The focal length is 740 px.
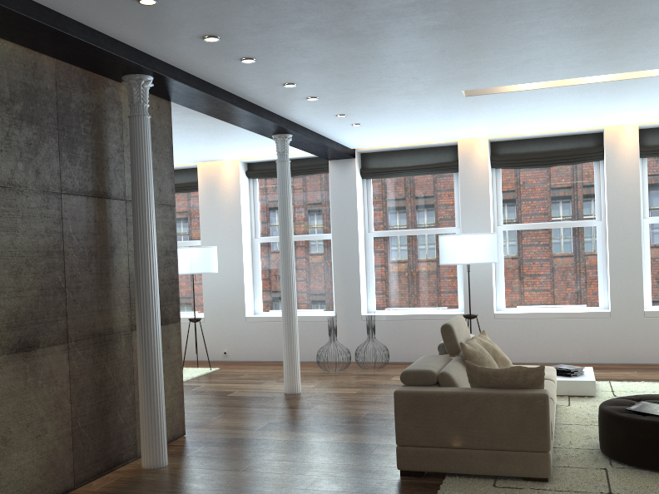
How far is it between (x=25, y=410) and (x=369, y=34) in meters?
3.30

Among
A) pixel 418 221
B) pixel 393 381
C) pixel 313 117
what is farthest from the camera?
pixel 418 221

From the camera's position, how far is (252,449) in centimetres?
581

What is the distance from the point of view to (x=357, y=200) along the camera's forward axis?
10.5m

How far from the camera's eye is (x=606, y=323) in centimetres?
944

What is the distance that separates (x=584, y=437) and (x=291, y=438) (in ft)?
7.69

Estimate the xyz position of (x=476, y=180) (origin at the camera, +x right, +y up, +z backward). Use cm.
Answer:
(196, 88, -995)

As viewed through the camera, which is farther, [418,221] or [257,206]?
[257,206]

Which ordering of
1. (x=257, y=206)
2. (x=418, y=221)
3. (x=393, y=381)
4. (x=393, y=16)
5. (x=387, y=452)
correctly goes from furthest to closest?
(x=257, y=206)
(x=418, y=221)
(x=393, y=381)
(x=387, y=452)
(x=393, y=16)

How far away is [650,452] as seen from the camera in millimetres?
4796

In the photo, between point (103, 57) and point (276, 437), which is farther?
point (276, 437)

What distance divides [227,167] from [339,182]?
1.78 metres

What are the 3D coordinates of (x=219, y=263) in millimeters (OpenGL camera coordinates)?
(-1663, -246, -11100)

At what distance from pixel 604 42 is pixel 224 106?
3.19 meters

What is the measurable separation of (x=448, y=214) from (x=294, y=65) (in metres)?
5.17

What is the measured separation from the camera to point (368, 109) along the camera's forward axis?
7.57m

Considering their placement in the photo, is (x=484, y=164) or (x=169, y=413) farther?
(x=484, y=164)

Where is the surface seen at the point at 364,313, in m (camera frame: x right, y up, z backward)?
(0.51, -0.96, -10.59)

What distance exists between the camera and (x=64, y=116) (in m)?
5.01

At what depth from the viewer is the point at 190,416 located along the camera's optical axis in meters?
7.18

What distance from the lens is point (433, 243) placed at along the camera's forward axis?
10.5 meters

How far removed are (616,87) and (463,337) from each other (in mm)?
2914

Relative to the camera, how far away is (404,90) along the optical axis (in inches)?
267
